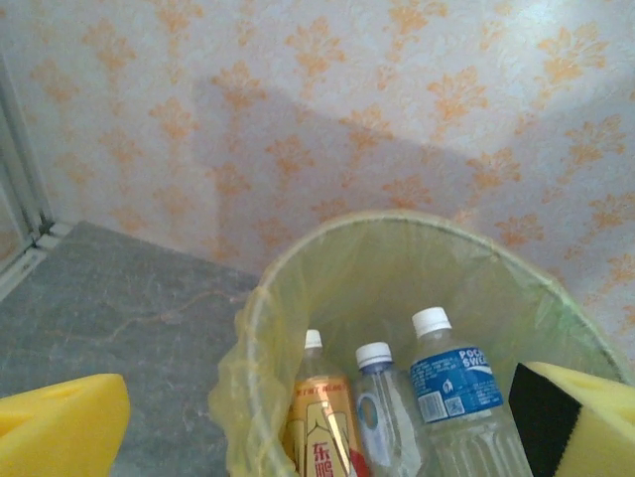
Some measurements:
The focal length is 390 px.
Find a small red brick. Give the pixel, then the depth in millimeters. I can't tell, because I don't see any small red brick.
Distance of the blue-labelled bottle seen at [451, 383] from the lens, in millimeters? 299mm
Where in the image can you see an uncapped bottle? No uncapped bottle in view, so I can't say.
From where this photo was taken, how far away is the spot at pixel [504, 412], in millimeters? 295mm
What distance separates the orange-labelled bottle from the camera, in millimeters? 307mm
